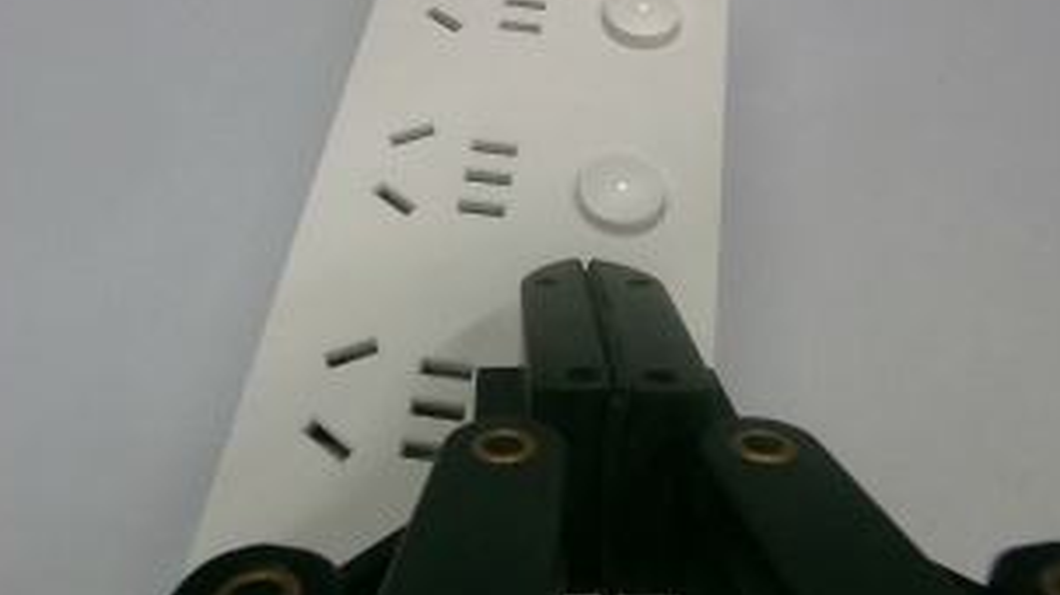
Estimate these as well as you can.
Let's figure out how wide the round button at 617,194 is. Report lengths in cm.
Roughly 1.5 cm
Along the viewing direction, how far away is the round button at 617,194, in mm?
Roughly 128 mm
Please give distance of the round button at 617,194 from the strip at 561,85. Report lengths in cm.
Roughly 2.7 cm
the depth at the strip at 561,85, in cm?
Roughly 14.0 cm
